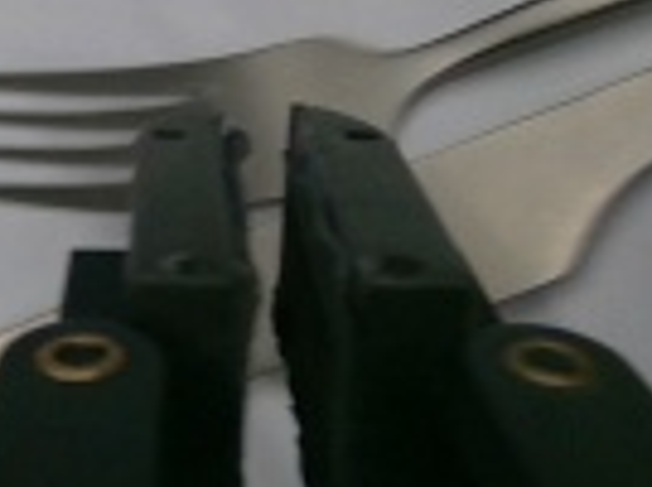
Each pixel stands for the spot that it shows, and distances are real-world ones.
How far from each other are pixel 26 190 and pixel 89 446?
0.093m

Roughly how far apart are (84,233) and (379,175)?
0.205 feet

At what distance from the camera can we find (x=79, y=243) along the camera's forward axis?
142 mm

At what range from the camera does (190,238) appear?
80mm

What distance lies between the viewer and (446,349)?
0.075 metres

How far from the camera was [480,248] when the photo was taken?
0.142m

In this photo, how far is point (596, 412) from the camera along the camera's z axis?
0.067m

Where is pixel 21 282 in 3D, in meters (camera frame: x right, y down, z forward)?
(-0.042, 0.005, 0.142)

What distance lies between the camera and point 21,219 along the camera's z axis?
0.478ft

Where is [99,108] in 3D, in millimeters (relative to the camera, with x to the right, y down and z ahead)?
(-33, -20, 151)

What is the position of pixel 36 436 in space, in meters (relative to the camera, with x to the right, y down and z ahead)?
(-0.017, 0.011, 0.061)

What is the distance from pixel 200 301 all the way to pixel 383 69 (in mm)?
84

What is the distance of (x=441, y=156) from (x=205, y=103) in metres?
0.034

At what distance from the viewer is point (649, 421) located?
66 millimetres

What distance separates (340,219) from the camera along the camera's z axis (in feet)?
0.277

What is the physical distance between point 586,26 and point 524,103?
0.015 meters

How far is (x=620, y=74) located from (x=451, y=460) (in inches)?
3.65

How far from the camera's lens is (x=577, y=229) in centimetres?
14.3
